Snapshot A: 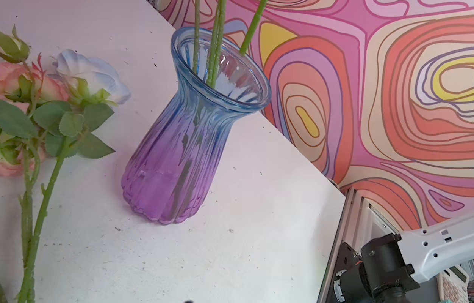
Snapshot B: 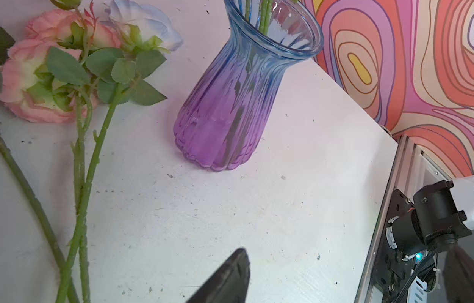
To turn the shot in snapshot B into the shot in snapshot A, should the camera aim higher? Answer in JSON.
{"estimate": "yes"}

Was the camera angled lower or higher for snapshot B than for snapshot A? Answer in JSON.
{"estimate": "lower"}

